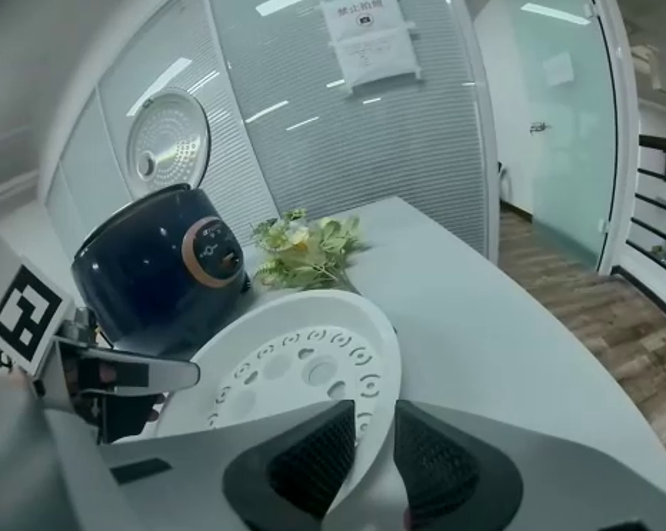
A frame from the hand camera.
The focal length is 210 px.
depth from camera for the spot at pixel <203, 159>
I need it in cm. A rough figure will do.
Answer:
40
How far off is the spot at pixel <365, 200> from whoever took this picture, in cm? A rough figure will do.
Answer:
107
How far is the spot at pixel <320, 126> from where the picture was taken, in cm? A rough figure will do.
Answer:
95
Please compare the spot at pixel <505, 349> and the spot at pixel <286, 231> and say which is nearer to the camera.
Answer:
spot at pixel <505, 349>
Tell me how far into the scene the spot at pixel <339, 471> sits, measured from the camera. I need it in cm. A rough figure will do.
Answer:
8
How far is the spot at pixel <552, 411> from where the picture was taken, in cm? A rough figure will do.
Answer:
7
